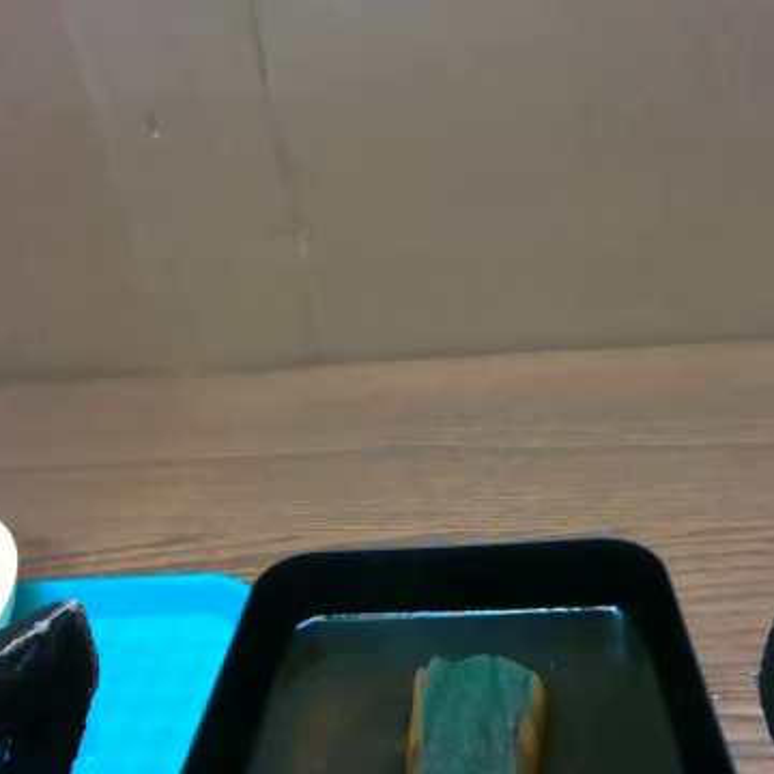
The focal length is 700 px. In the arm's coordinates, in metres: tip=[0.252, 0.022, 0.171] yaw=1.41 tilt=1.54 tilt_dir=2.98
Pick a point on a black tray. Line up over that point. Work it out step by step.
Black tray: pixel (562, 605)
Spot straight below the gripper: below the image
Gap right in the image ~ 0.048 m
Gap up in the image ~ 0.186 m
Image right, in the arm's axes = (cos(yaw), sin(yaw)) = (cos(1.41), sin(1.41)) = (0.160, 0.987)
Image up, in the arm's axes = (-sin(yaw), cos(yaw)) = (-0.987, 0.160)
Move = gap right * image right + gap up * image up = 0.048 * (0.160, 0.987) + 0.186 * (-0.987, 0.160) = (-0.176, 0.077) m
Target = tip + move = (0.252, 0.022) + (-0.176, 0.077) = (0.076, 0.099) m
Length of the move = sqrt((-0.176)**2 + 0.077**2) = 0.192 m
Lined up before the move (within 0.02 m)? 0.192 >= 0.02, so no
